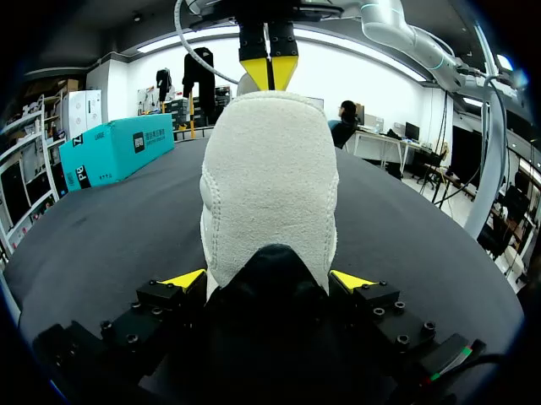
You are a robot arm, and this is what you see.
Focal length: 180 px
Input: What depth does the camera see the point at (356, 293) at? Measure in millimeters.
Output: Approx. 70 mm.
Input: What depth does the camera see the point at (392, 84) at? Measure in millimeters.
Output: Approx. 2579 mm.
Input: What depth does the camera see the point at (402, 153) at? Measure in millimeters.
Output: Approx. 3101 mm.
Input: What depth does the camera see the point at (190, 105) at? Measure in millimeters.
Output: Approx. 1851 mm.
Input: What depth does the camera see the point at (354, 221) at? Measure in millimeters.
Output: Approx. 199 mm.
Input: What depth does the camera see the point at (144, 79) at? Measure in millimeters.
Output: Approx. 2166 mm.
